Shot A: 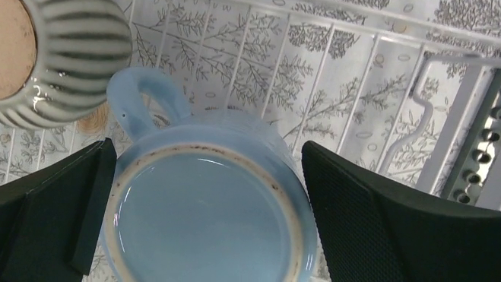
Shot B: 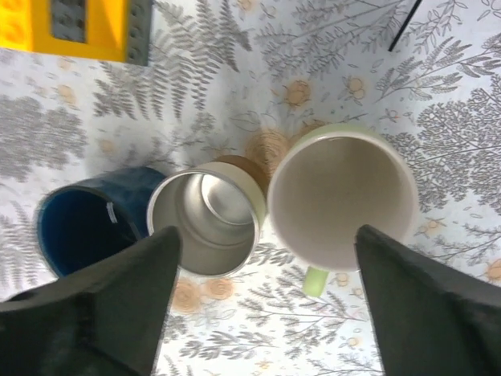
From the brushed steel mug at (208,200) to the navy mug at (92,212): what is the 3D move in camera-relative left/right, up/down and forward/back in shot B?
left: 10.1 cm, down: 1.0 cm, back: 1.1 cm
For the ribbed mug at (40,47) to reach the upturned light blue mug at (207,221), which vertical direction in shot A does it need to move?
down
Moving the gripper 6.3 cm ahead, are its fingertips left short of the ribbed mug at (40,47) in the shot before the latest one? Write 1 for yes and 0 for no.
0
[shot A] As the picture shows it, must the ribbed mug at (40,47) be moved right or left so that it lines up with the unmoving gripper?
right
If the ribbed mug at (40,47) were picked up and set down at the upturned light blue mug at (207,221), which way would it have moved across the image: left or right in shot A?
right
